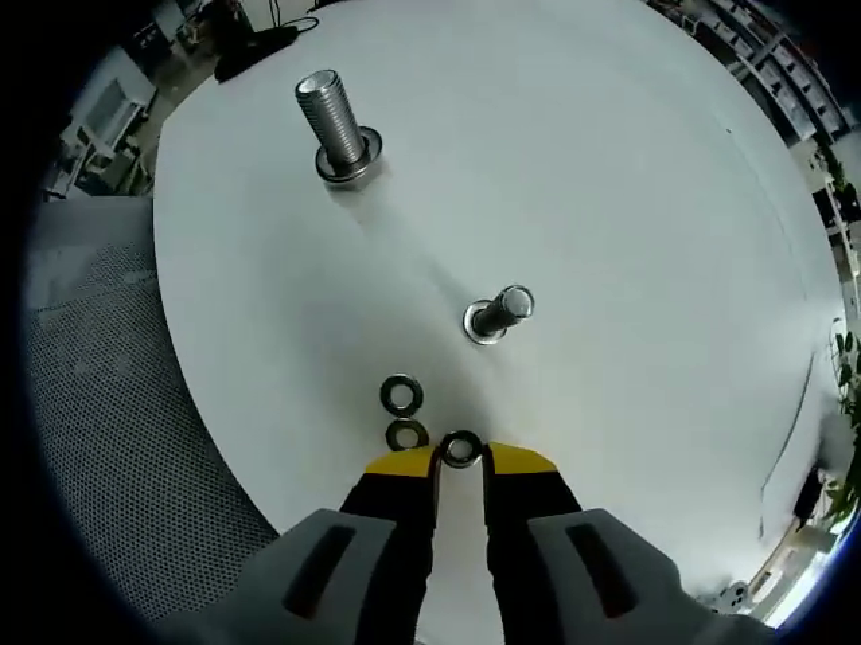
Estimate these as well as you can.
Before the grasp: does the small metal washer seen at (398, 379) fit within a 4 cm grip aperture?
yes
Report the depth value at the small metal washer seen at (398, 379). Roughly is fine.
It's about 12 cm away.
